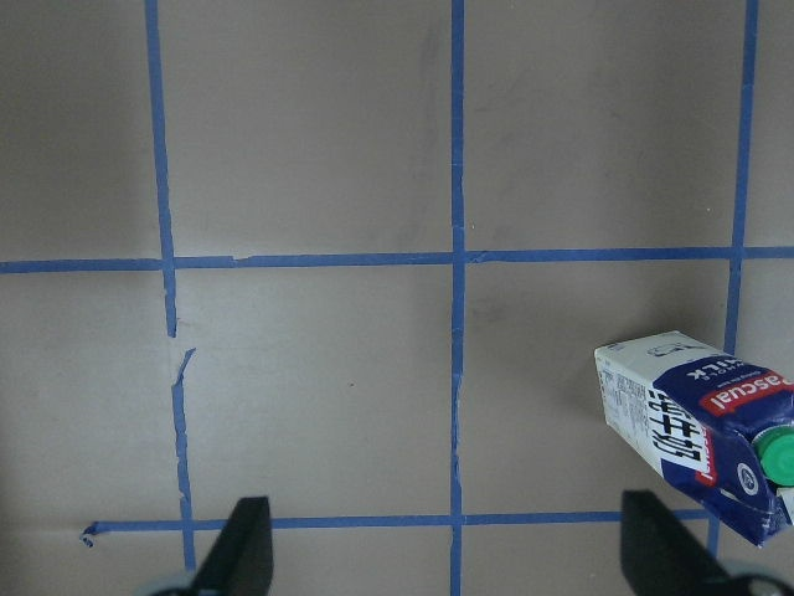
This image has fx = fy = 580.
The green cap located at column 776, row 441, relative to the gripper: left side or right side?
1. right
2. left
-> 1
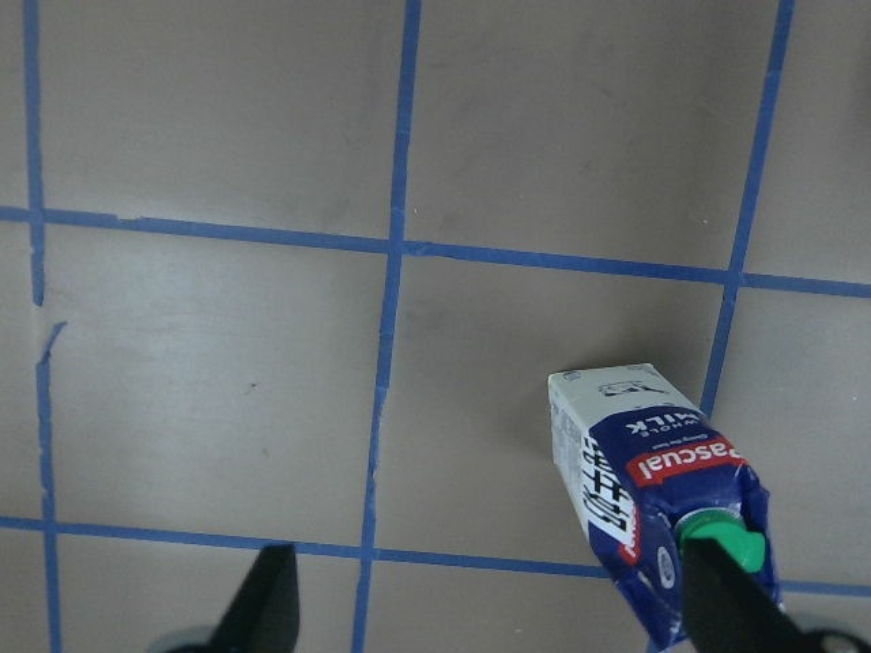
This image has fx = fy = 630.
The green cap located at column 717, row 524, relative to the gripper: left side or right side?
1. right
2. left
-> 1
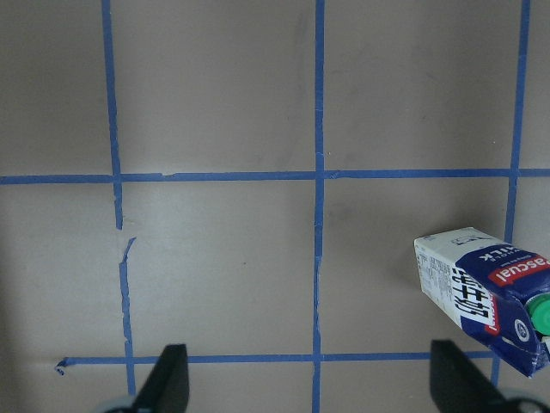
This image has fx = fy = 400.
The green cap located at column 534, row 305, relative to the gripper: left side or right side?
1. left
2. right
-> 2
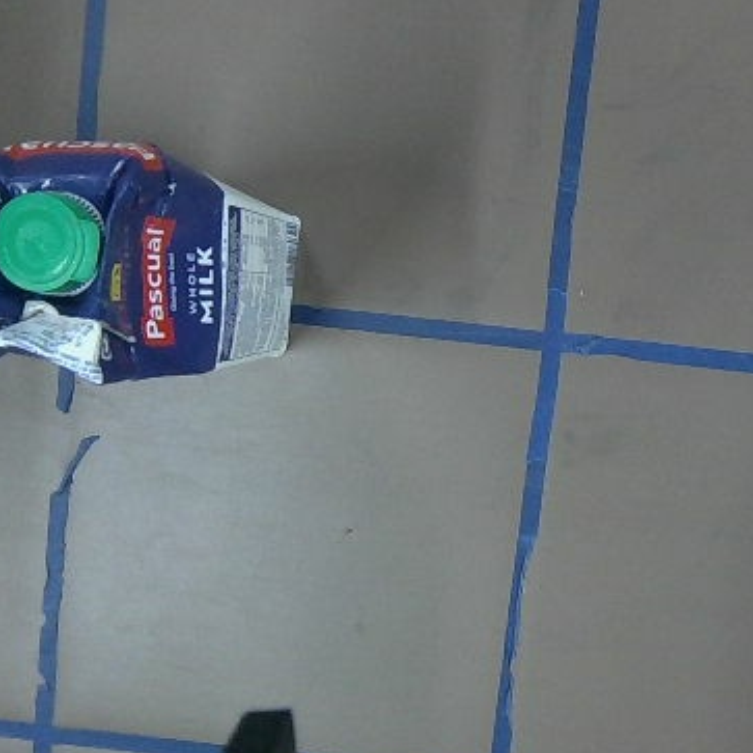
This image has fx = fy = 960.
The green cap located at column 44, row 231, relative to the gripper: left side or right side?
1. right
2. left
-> 2
